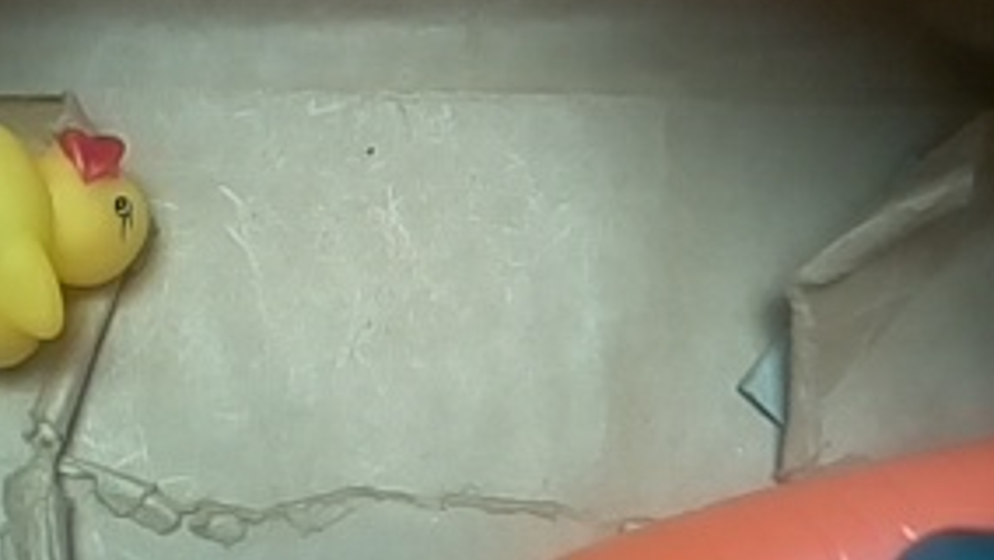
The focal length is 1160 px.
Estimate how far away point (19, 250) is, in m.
0.145
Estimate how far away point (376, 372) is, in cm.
16.4
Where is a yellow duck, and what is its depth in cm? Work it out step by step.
Pixel: (26, 225)
Edges: (33, 155), (33, 351)
Apparent size = 351 - 155 = 196 px
Physical size ≈ 2.5 cm
Depth = focal length * physical size / apparent size = 1160 * 2.5 / 196 = 14.8 cm
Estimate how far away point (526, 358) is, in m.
0.165
